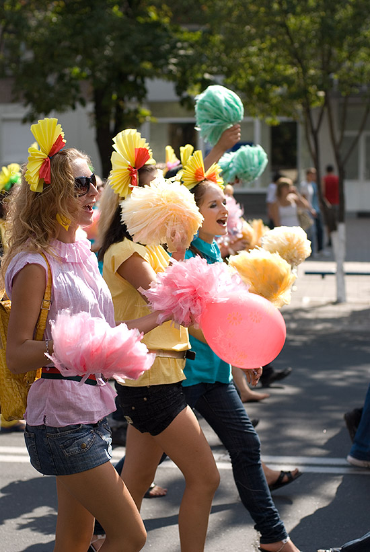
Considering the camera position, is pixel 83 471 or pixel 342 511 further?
pixel 342 511

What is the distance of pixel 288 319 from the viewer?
20.8 metres

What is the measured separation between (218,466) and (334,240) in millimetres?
12919

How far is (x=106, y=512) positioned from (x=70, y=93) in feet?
64.0

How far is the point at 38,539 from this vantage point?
8.06 meters

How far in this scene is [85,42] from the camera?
22.9 metres

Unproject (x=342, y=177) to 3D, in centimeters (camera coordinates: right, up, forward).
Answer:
(236, 147, 2295)

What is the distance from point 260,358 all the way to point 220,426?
1344 mm

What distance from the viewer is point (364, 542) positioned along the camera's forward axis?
21.4 ft

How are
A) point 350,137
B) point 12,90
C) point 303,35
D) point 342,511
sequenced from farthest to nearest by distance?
point 350,137, point 12,90, point 303,35, point 342,511

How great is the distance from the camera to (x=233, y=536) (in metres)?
8.05

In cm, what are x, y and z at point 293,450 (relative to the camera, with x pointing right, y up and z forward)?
(75, -121, 1066)

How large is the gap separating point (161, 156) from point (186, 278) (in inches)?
1926

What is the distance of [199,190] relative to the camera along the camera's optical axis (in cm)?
760

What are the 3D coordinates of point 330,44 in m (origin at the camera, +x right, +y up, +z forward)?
(1.98, 3.15, 20.91)

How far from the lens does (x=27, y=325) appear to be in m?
5.13

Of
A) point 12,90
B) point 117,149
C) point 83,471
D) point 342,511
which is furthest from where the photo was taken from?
point 12,90

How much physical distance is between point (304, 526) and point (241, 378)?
12.9 ft

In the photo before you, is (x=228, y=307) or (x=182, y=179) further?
(x=182, y=179)

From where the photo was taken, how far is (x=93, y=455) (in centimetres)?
521

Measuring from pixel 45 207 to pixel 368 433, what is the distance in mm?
4727

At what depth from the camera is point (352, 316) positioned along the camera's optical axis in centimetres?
2062

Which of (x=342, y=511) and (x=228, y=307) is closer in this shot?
(x=228, y=307)
